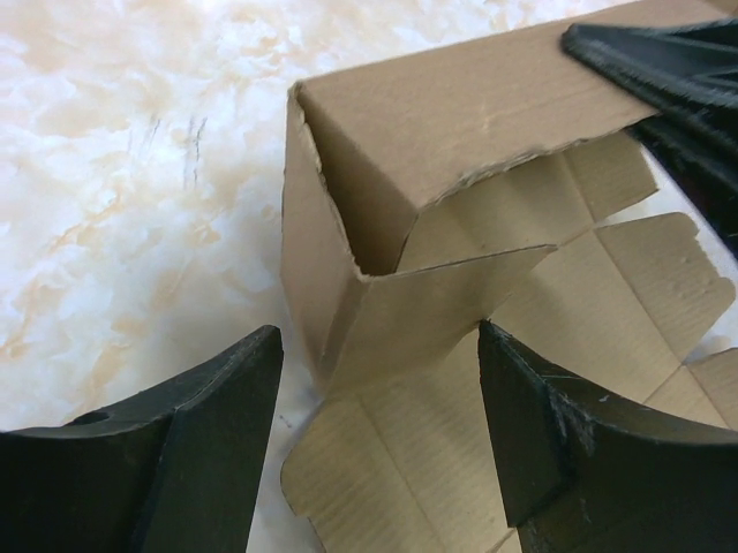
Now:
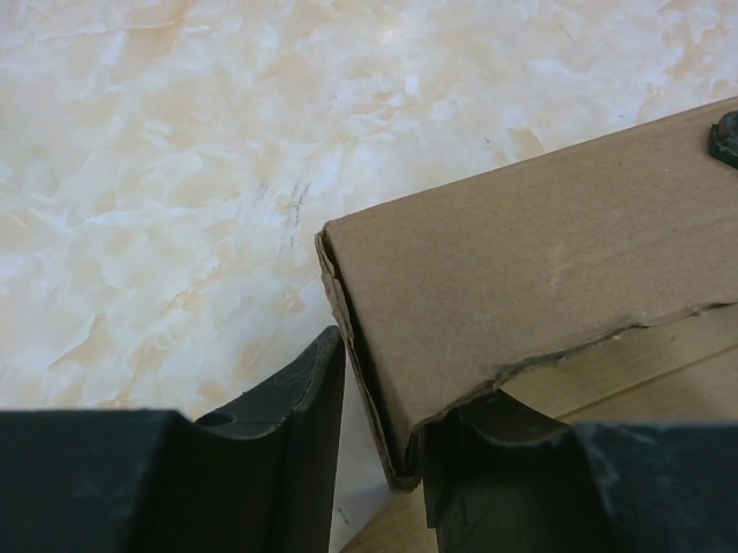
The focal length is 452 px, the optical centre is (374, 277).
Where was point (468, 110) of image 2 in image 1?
[348, 63]
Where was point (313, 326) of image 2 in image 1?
[230, 255]
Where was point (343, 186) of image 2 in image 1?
[240, 123]
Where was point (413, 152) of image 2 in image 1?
hidden
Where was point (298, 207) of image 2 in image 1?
[197, 142]
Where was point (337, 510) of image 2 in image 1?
[279, 419]
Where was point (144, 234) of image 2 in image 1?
[10, 164]
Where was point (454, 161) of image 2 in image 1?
hidden
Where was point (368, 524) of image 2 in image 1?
[310, 424]
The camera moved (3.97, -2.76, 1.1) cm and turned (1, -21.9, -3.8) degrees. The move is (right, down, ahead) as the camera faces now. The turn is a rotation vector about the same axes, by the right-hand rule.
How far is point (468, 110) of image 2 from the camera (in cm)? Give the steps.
Same point in image 1: (348, 63)
Lens distortion: small
Corrected for the turn = (348, 63) rotated by (-1, 21.9, 3.8) degrees = (541, 65)
Parallax in x = 541 - 468 = 73 px
Pixels from centre = 541 - 374 = 167 px
Depth = (focal length · move right - pixels from centre · move ahead) / parallax = (452 · 3.97 - 167 · 1.1) / 73 = (1794.44 - 183.7) / 73 = 1610.74 / 73 = 22.1 cm
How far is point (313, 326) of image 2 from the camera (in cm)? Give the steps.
Same point in image 1: (230, 255)
Lens distortion: small
Corrected for the turn = (230, 255) rotated by (-1, 21.9, 3.8) degrees = (409, 260)
Parallax in x = 409 - 313 = 96 px
Pixels from centre = 409 - 374 = 35 px
Depth = (focal length · move right - pixels from centre · move ahead) / parallax = (452 · 3.97 - 35 · 1.1) / 96 = (1794.44 - 38.5) / 96 = 1755.94 / 96 = 18.3 cm
